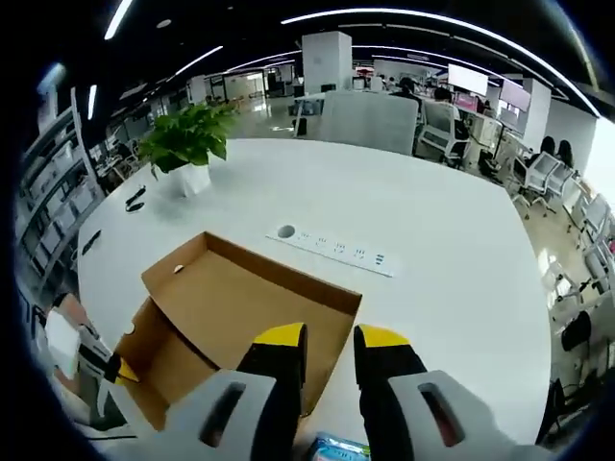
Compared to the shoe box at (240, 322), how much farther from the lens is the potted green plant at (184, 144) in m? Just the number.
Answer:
0.234
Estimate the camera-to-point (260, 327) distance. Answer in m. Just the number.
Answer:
0.231
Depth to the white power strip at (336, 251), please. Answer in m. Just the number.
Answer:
0.407
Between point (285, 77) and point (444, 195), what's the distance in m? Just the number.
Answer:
5.990
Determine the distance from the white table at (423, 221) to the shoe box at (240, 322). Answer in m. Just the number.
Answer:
0.451
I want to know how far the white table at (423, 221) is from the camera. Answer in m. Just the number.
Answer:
0.464
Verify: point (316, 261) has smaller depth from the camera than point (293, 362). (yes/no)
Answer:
no
